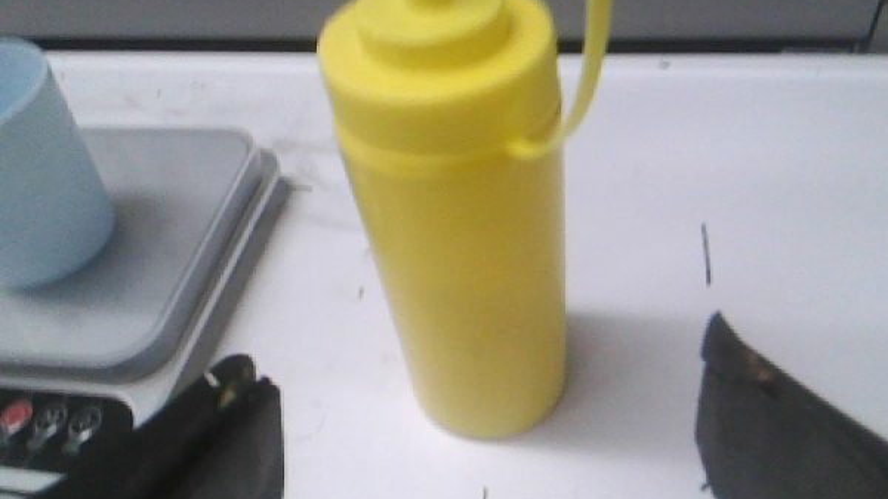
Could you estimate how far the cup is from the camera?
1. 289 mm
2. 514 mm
1.

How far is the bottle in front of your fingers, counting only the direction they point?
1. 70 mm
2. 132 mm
1.

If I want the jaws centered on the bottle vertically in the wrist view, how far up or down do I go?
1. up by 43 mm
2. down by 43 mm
1.

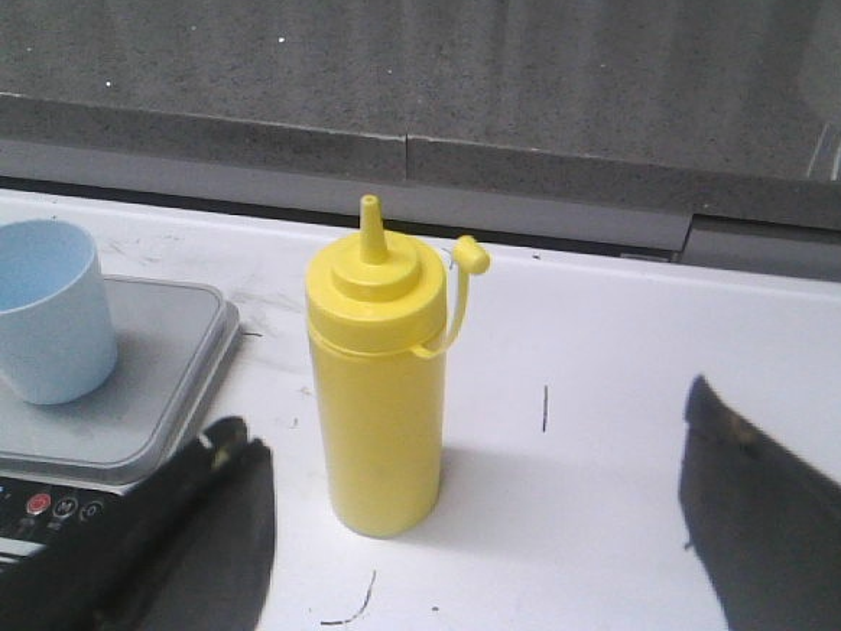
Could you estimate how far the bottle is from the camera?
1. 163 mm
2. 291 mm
2.

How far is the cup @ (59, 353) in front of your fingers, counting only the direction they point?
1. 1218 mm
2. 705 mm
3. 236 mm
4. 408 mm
3.

